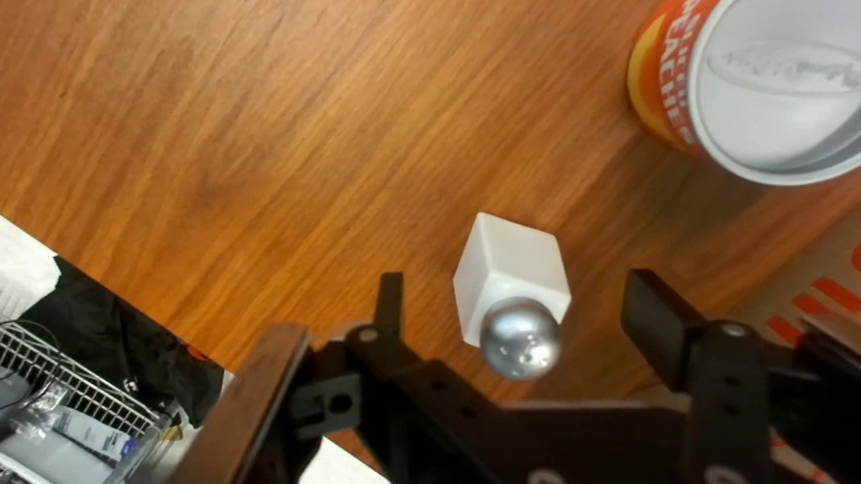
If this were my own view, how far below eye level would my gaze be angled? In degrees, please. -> 69
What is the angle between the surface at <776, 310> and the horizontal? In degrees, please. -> 5
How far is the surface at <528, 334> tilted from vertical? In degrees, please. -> 56
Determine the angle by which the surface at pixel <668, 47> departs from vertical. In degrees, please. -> 1
